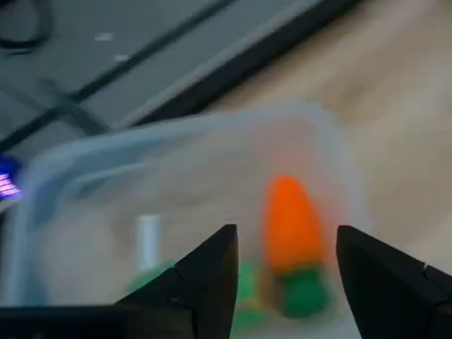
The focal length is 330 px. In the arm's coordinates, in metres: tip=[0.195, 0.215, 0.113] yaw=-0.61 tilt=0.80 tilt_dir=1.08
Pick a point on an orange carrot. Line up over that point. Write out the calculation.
Orange carrot: pixel (293, 223)
Spot straight below the gripper: (296, 284)
Gap right in the image ≈ 0.000 m
Gap up in the image ≈ 0.035 m
Image right, in the arm's axes = (cos(yaw), sin(yaw)) = (cos(-0.61), sin(-0.61)) = (0.820, -0.573)
Image up, in the arm's axes = (-sin(yaw), cos(yaw)) = (0.573, 0.820)
Move = gap right * image right + gap up * image up = 0.000 * (0.820, -0.573) + 0.035 * (0.573, 0.820) = (0.020, 0.029) m
New position = tip + move = (0.195, 0.215) + (0.020, 0.029) = (0.215, 0.244) m
Length of the move = sqrt(0.020^2 + 0.029^2) = 0.035 m
Lined up before moving (within 0.02 m)? 0.035 >= 0.02, so no
